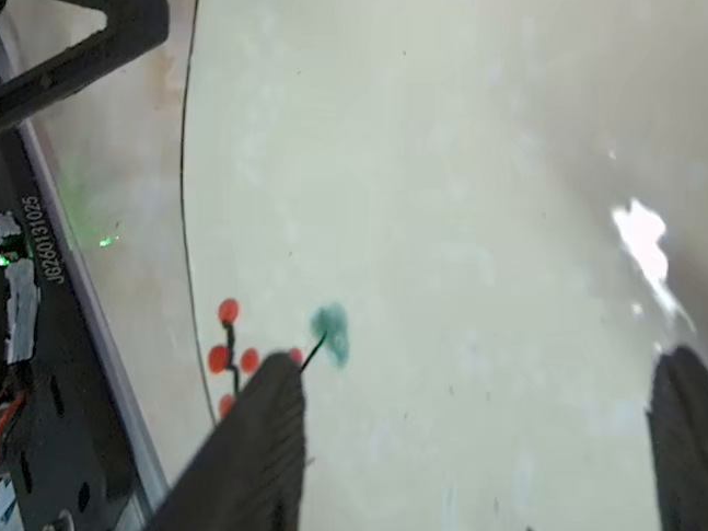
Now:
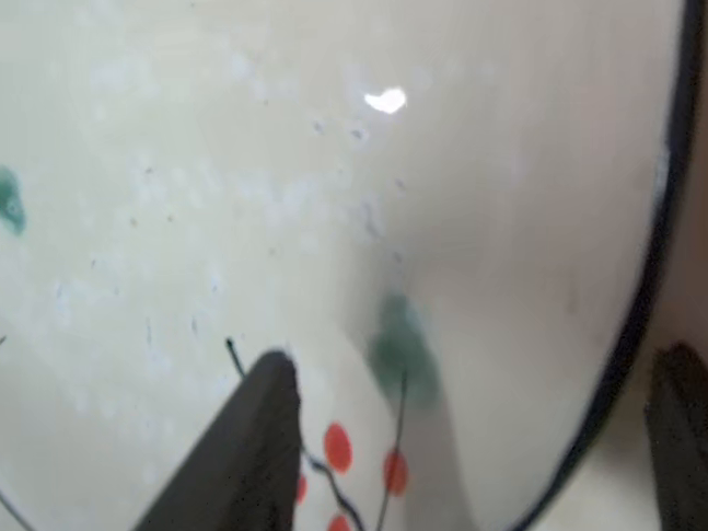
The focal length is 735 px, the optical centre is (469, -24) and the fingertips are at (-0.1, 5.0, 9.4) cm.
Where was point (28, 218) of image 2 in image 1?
[351, 356]
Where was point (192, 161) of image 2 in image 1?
[518, 351]
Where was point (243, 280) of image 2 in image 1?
[553, 477]
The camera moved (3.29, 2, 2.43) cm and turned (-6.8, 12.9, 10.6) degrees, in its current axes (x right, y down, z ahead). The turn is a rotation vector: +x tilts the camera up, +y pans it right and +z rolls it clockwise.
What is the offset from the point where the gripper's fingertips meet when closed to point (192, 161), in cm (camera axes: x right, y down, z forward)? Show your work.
In image 1: (518, 351)
Lens distortion: small
Without the rotation = (518, 351) rotated by (6.8, -12.9, -10.6) degrees = (411, 248)
Disparity in x = 411 - 192 = 219 px
Pixels from centre = 411 - 469 = -58 px
Depth = (focal length × move right - pixels from centre × move ahead) / disparity = (735 × 3.29 - (-58) × 2.43) / 219 = (2418.15 - (-140.94)) / 219 = 2559.09 / 219 = 11.7 cm
Right of the camera = (x - centre x) × depth / focal length = (192 - 469) × 11.7 / 735 = -4.4 cm
Down from the camera = (y - centre y) × depth / focal length = (161 - (-24)) × 11.7 / 735 = 2.9 cm
From the fingertips = (right, down, depth) - fingertips = (-4.4, 2.9, 11.7) - (-0.1, 5.0, 9.4) = (-4.3, -2.1, 2.3) cm
Would closing now pinch that exact spot? no
